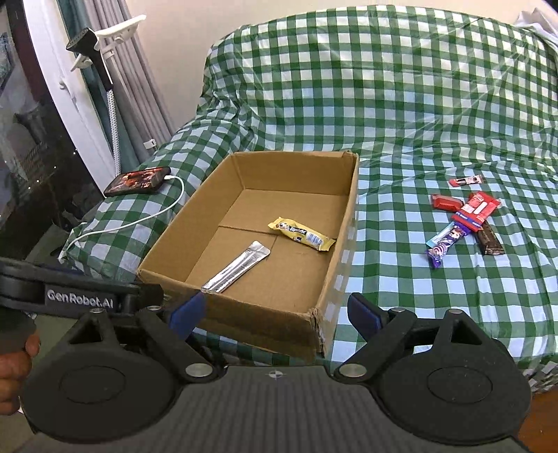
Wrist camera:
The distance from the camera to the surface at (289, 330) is 29.1 cm.
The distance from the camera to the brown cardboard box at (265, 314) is 28.0 cm.
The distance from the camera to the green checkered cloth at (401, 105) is 62.1 cm.
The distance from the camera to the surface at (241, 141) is 73.6 cm.
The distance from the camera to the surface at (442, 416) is 3.5 cm.
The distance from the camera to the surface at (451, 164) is 57.4 cm.
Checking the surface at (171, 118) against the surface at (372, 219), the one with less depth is the surface at (372, 219).
